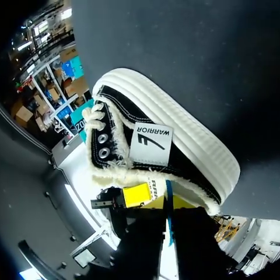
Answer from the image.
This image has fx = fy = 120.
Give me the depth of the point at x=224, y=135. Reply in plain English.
Relative to the camera, the point at x=224, y=135 sits at a depth of 8.9 cm.
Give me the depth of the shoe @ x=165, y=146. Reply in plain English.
Relative to the camera, the shoe @ x=165, y=146 sits at a depth of 10.0 cm.
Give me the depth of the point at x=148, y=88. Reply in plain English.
Relative to the camera, the point at x=148, y=88 sits at a depth of 12.9 cm.
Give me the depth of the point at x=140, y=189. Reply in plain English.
Relative to the camera, the point at x=140, y=189 sits at a depth of 14.1 cm.
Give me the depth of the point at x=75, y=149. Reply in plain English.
Relative to the camera, the point at x=75, y=149 sits at a depth of 350.4 cm.
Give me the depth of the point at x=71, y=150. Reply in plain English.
Relative to the camera, the point at x=71, y=150 sits at a depth of 348.6 cm.
